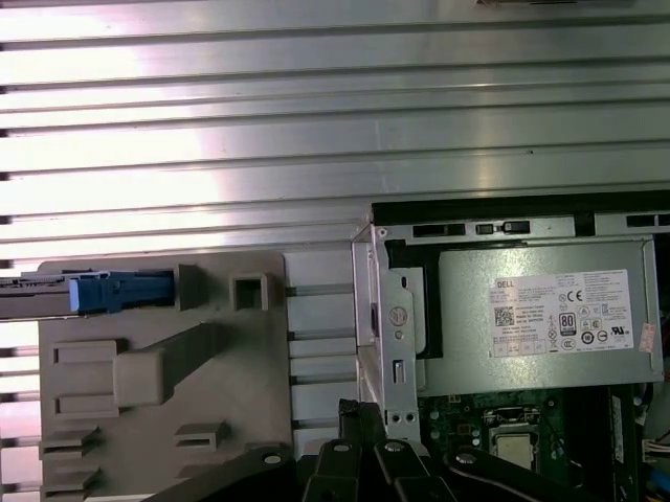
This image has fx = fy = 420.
<question>What distance separates the disk near <63, 294> from the camera (centimetres)?</question>
<answer>21.7 cm</answer>
<question>What is the distance between the camera and the surface at <478, 435> (centimetres)?</question>
<answer>35.1 cm</answer>
<question>Estimate the distance from the camera to the surface at <541, 42>. [centimetres]</question>
<answer>38.8 cm</answer>
